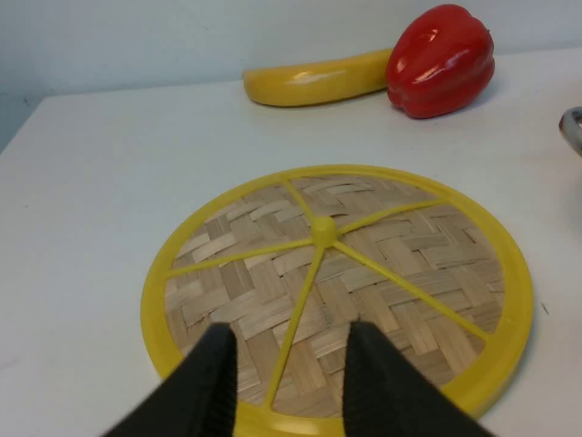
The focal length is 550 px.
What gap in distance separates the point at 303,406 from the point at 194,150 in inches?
10.65

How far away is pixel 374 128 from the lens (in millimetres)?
459

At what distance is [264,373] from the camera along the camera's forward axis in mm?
261

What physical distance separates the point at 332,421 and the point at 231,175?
9.16 inches

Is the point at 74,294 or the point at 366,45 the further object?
the point at 366,45

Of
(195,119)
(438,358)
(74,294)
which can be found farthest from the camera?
(195,119)

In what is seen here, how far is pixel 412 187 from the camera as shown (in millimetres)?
367

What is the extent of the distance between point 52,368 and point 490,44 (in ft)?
1.269

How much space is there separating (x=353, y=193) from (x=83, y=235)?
193 millimetres

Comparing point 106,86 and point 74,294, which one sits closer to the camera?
point 74,294

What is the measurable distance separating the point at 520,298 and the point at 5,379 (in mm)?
279

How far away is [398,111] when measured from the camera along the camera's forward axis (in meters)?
0.476

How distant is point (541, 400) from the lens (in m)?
0.259

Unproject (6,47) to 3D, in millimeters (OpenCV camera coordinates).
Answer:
(-285, -171, 549)

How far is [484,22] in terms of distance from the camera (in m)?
0.541

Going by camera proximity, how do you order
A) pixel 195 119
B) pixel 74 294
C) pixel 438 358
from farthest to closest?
pixel 195 119 → pixel 74 294 → pixel 438 358

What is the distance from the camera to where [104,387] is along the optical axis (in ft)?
0.935

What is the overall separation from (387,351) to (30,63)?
1.874 feet

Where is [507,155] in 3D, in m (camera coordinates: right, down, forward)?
(0.160, -0.046, 0.410)

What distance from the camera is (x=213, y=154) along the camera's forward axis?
1.492ft

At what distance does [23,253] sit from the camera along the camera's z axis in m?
0.378

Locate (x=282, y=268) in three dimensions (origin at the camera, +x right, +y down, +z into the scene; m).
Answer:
(-0.005, 0.028, 0.301)

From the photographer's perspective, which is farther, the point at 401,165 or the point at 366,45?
the point at 366,45
